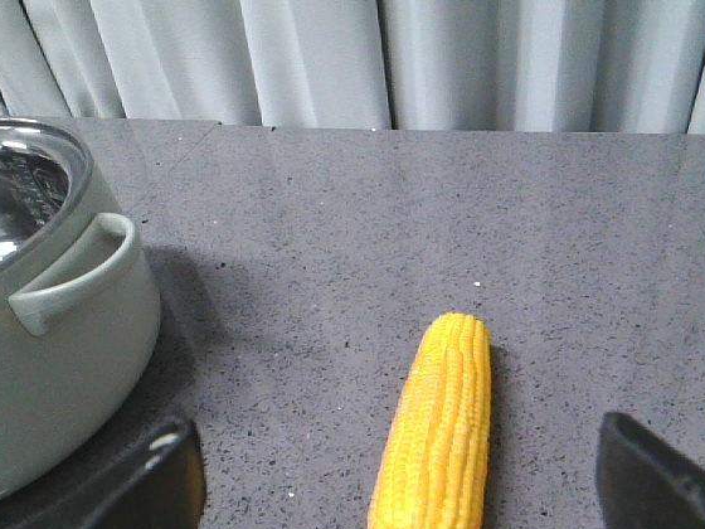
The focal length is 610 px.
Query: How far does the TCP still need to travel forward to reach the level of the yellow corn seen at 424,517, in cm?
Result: I'd say 11.5 cm.
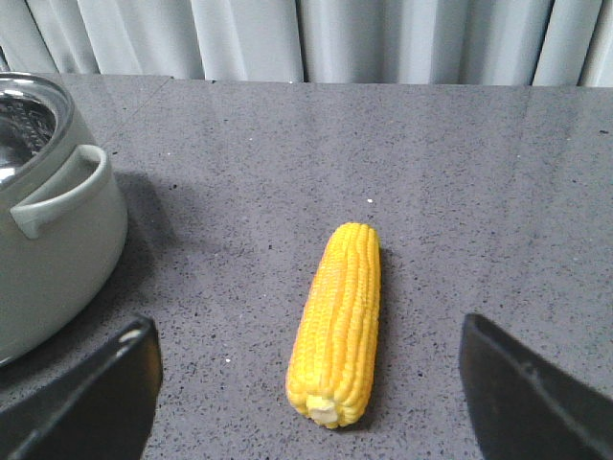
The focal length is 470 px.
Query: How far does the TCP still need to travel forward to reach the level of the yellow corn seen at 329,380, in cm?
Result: I'd say 11.6 cm.
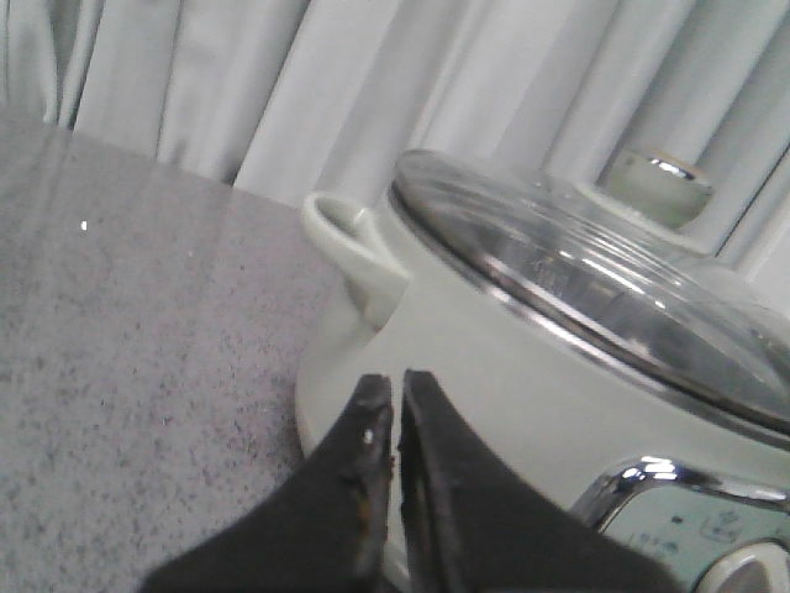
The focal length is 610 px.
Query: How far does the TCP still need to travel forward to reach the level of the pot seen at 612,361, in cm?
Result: I'd say 7.8 cm.
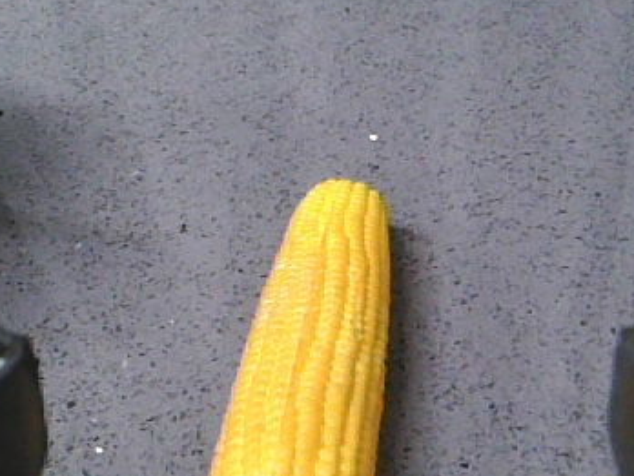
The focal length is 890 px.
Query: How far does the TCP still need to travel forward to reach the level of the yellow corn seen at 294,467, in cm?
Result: I'd say 11.7 cm.
